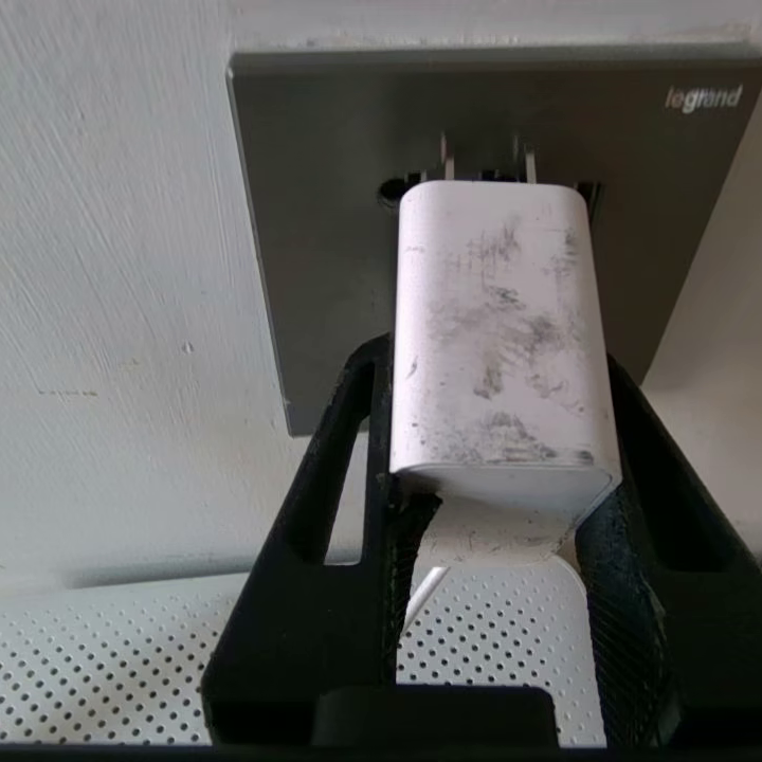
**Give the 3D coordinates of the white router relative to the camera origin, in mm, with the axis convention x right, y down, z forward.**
(-106, 84, 200)

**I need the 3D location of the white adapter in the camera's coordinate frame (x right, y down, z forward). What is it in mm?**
(11, -9, 100)

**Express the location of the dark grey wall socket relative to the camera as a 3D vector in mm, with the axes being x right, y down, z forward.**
(-20, -32, 125)

